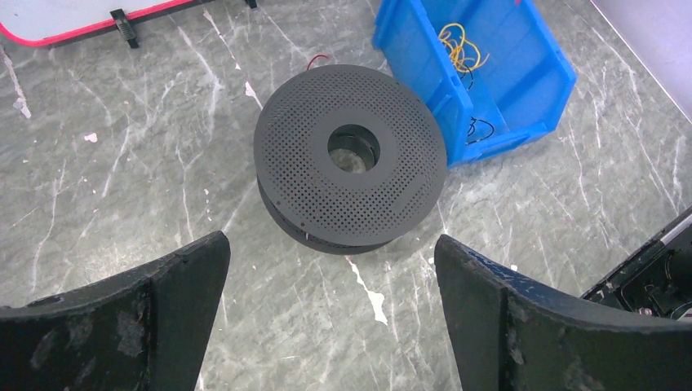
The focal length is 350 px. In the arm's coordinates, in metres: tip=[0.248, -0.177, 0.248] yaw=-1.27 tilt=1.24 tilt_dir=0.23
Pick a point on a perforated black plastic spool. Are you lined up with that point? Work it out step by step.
Perforated black plastic spool: at (354, 211)
Spot straight below the gripper: (295, 288)
Error right in the image: about 0.048 m
Error up in the image: about 0.067 m
Image right, in the arm's axes = (cos(yaw), sin(yaw)) = (cos(-1.27), sin(-1.27)) = (0.296, -0.955)
Image up, in the arm's axes = (-sin(yaw), cos(yaw)) = (0.955, 0.296)
Move = error right * image right + error up * image up = 0.048 * (0.296, -0.955) + 0.067 * (0.955, 0.296) = (0.078, -0.026) m
Target = tip + move = (0.248, -0.177) + (0.078, -0.026) = (0.326, -0.203) m
Distance to move = sqrt(0.078^2 + (-0.026)^2) = 0.082 m
Lined up (within 0.02 m)? 0.082 >= 0.02, so no
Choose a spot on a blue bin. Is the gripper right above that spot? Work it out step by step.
Blue bin: at (515, 98)
Spot straight below the gripper: (295, 288)
Error right in the image: about 0.268 m
Error up in the image: about 0.244 m
Image right, in the arm's axes = (cos(yaw), sin(yaw)) = (cos(-1.27), sin(-1.27)) = (0.296, -0.955)
Image up, in the arm's axes = (-sin(yaw), cos(yaw)) = (0.955, 0.296)
Move = error right * image right + error up * image up = 0.268 * (0.296, -0.955) + 0.244 * (0.955, 0.296) = (0.312, -0.184) m
Target = tip + move = (0.248, -0.177) + (0.312, -0.184) = (0.560, -0.361) m
Distance to move = sqrt(0.312^2 + (-0.184)^2) = 0.362 m
Lined up (within 0.02 m)? 0.362 >= 0.02, so no
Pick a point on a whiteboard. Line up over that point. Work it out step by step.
Whiteboard: at (39, 22)
Spot straight below the gripper: (295, 288)
Error right in the image: about -0.284 m
Error up in the image: about 0.259 m
Image right, in the arm's axes = (cos(yaw), sin(yaw)) = (cos(-1.27), sin(-1.27)) = (0.296, -0.955)
Image up, in the arm's axes = (-sin(yaw), cos(yaw)) = (0.955, 0.296)
Move = error right * image right + error up * image up = -0.284 * (0.296, -0.955) + 0.259 * (0.955, 0.296) = (0.163, 0.348) m
Target = tip + move = (0.248, -0.177) + (0.163, 0.348) = (0.411, 0.171) m
Distance to move = sqrt(0.163^2 + 0.348^2) = 0.384 m
Already lined up (within 0.02 m)? 0.384 >= 0.02, so no
